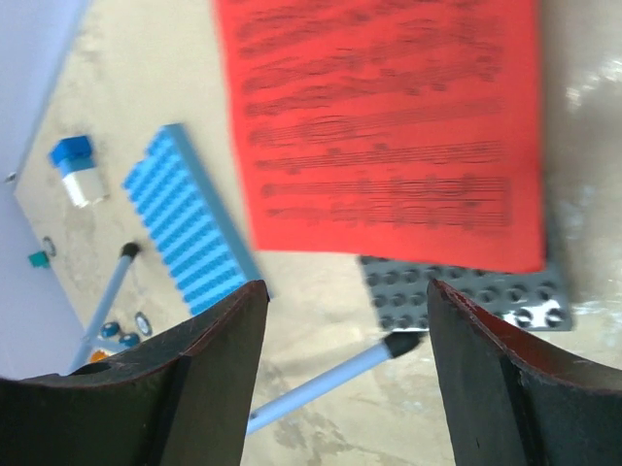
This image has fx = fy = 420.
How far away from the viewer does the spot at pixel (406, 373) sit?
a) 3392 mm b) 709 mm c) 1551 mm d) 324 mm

d)

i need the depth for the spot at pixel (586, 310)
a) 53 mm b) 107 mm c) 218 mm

c)

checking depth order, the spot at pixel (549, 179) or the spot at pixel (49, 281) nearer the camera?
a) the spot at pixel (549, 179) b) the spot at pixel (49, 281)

a)

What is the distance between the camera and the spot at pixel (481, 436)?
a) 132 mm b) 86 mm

b)

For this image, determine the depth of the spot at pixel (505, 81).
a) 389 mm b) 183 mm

b)

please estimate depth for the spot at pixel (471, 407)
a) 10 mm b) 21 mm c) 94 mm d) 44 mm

c)

